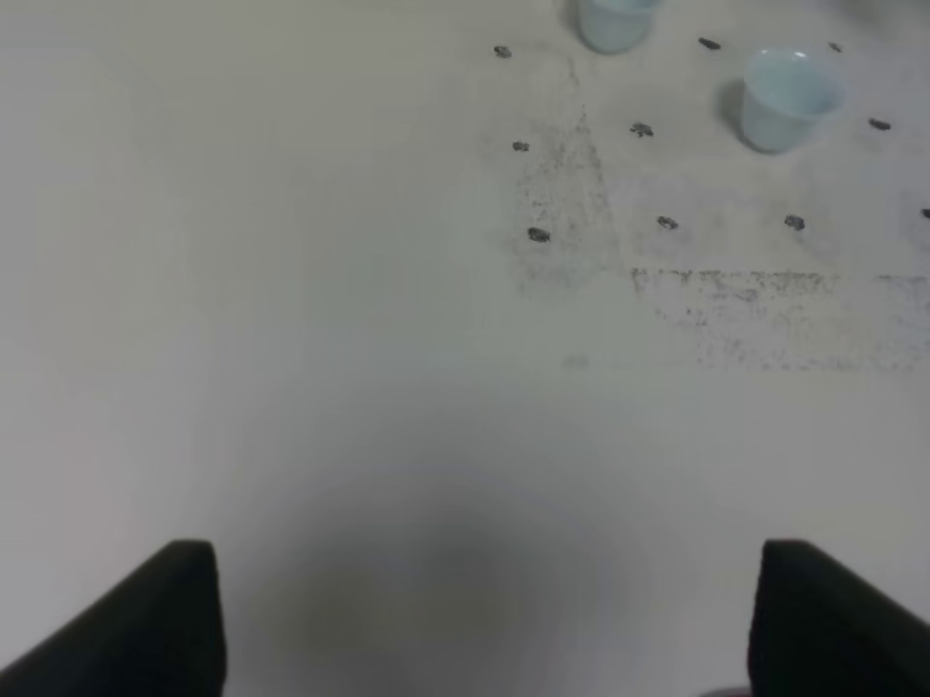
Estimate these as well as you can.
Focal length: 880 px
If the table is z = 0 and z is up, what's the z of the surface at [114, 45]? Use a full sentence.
The surface at [114, 45] is 0 mm above the table.
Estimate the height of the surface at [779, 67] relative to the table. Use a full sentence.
The surface at [779, 67] is 30 mm above the table.
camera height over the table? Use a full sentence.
The camera is 337 mm above the table.
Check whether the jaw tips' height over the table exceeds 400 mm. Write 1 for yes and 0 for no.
0
